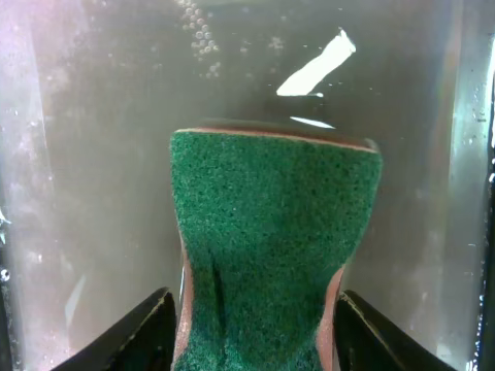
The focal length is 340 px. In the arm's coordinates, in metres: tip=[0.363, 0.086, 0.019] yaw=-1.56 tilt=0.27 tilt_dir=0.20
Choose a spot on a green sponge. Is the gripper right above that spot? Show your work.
Green sponge: pixel (273, 190)
Going straight down, the gripper lands at: (253, 306)
Gap right in the picture ≈ 0.005 m
Gap up in the picture ≈ 0.035 m
Picture right, in the arm's axes = (cos(yaw), sin(yaw)) = (cos(-1.56), sin(-1.56)) = (0.011, -1.000)
Picture up, in the arm's axes = (-sin(yaw), cos(yaw)) = (1.000, 0.011)
Move = gap right × picture right + gap up × picture up = 0.005 × (0.011, -1.000) + 0.035 × (1.000, 0.011) = (0.035, -0.005) m
New position = tip + move = (0.363, 0.086) + (0.035, -0.005) = (0.398, 0.081) m
Length of the move = √(0.035² + (-0.005)²) = 0.035 m
Lined up (within 0.02 m)? 0.035 ≥ 0.02, so no
